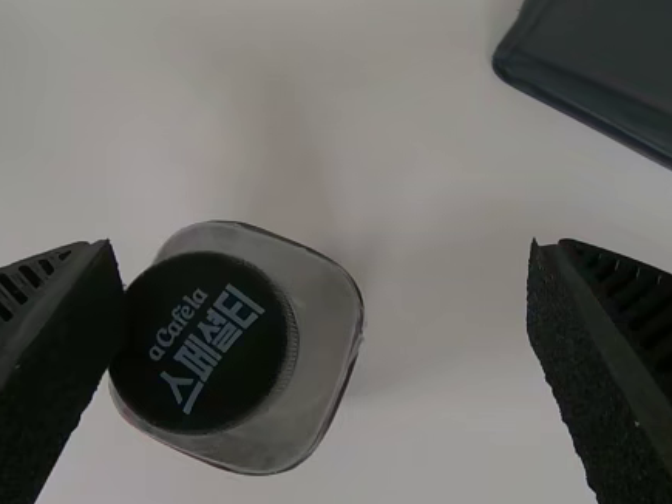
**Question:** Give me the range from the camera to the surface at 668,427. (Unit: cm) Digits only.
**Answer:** 6.9

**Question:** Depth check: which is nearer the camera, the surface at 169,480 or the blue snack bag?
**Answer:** Not found.

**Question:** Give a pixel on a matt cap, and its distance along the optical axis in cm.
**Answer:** 206,378, 12.4 centimeters

